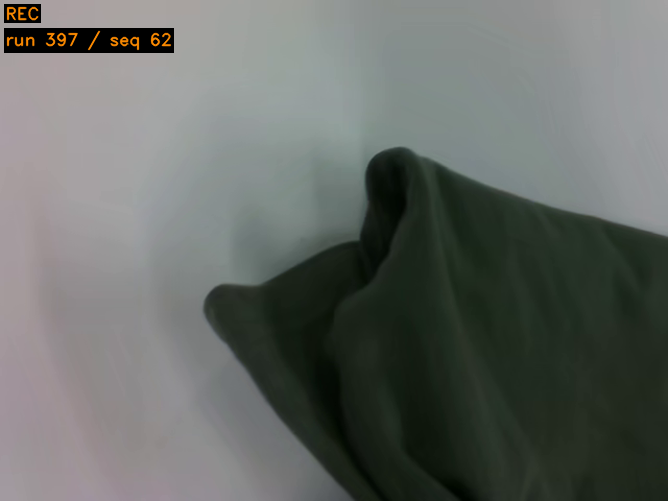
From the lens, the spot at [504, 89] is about 312 millimetres away.
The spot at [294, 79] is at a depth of 272 millimetres.
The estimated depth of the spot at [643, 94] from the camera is 347 millimetres.
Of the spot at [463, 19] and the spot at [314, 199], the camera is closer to the spot at [314, 199].
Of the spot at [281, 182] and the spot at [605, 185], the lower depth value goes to the spot at [281, 182].
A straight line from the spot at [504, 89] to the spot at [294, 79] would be 108 millimetres long.
